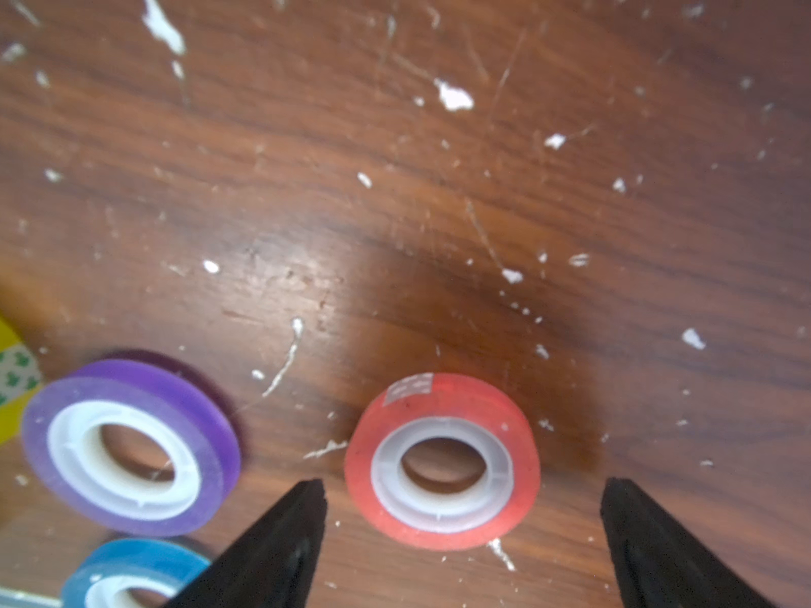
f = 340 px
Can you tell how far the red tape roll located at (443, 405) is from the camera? 9.0 cm
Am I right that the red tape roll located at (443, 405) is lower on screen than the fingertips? no
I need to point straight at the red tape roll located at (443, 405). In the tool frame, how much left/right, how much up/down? left 0.2 cm, then up 2.6 cm
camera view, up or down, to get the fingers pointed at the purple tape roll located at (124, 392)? up
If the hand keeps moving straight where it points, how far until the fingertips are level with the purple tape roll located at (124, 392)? 0.8 cm
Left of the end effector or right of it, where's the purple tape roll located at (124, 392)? left
